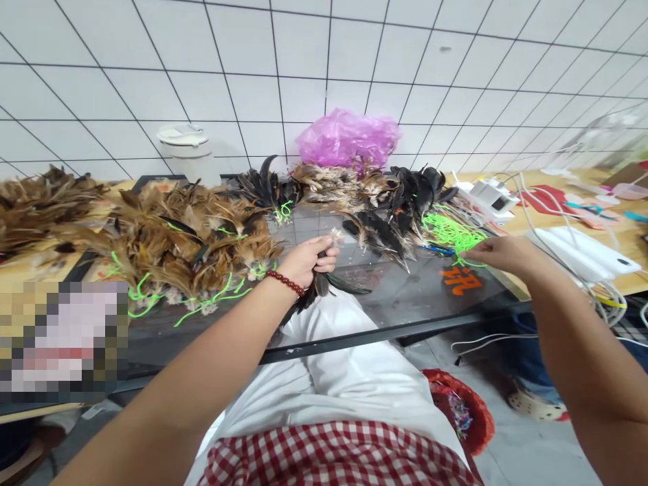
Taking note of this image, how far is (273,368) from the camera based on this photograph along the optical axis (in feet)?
1.400

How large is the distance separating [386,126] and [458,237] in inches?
15.65

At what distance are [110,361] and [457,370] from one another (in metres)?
1.226

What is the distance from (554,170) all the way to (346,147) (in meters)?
0.876

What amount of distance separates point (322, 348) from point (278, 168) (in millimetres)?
588

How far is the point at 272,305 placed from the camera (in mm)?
272

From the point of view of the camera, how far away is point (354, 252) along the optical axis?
1.166 m

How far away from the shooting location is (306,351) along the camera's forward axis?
0.274 meters

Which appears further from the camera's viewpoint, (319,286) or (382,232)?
(382,232)

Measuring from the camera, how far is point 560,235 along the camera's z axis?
0.428m

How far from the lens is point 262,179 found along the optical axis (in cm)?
49.5

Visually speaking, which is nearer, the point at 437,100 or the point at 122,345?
the point at 122,345

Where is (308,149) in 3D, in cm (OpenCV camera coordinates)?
(-3.5, -28.1, 50.4)

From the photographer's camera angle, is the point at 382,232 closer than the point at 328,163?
Yes

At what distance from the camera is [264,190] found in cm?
49.0

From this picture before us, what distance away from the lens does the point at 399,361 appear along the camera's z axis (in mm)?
392

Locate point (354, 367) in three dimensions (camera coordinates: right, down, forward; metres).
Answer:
(0.053, 0.281, 0.361)

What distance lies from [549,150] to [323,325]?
3.455ft

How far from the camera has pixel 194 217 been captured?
0.396 m

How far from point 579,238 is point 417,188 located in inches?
13.93

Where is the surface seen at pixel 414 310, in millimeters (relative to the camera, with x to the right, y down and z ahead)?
(477, 471, 1118)
